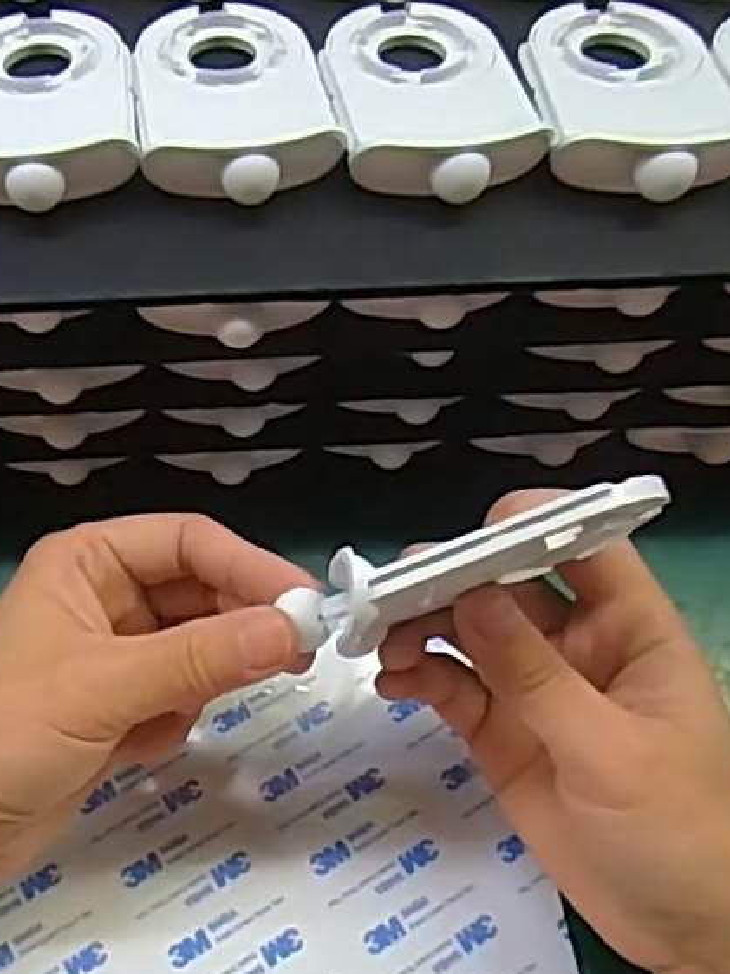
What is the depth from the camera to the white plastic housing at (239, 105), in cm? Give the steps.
Edges: (138, 131), (341, 131)
True size parallel to the image plane ≈ 6.2 cm
Apparent size = 341 − 138 = 203 px
Focal length ≈ 990 px
Depth = focal length × true size ÷ apparent size = 990 × 6.2 ÷ 203 = 30.2 cm
